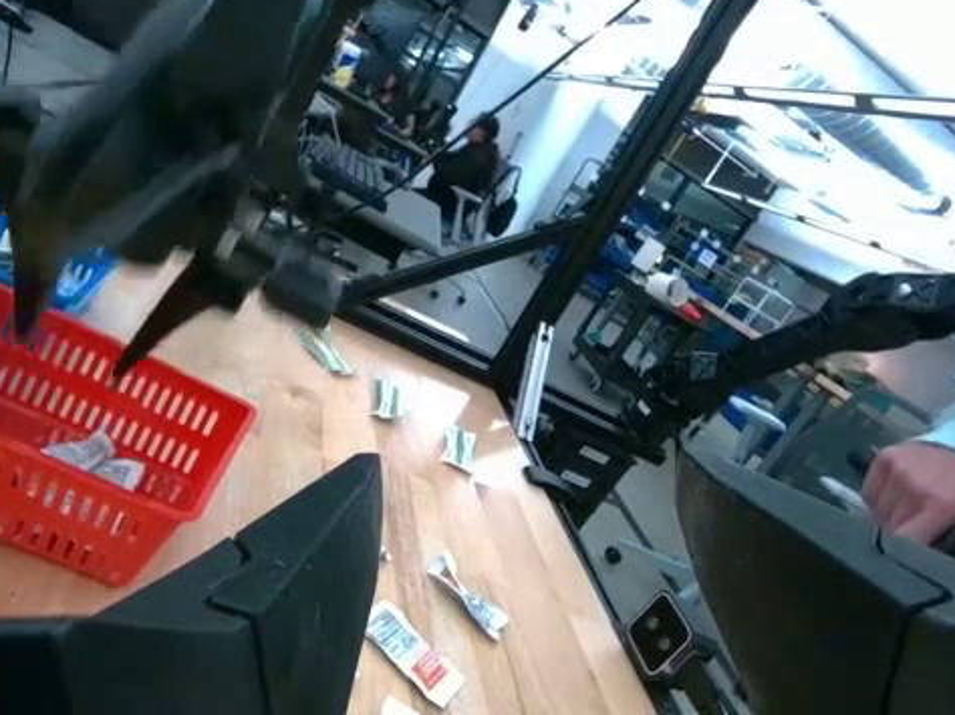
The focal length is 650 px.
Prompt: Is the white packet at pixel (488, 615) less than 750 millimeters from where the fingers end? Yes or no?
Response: yes

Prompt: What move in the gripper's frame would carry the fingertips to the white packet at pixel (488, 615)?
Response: right by 4 millimeters, down by 230 millimeters, forward by 228 millimeters

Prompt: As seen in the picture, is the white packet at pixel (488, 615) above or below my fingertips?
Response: below

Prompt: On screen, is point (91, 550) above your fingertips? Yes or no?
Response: no

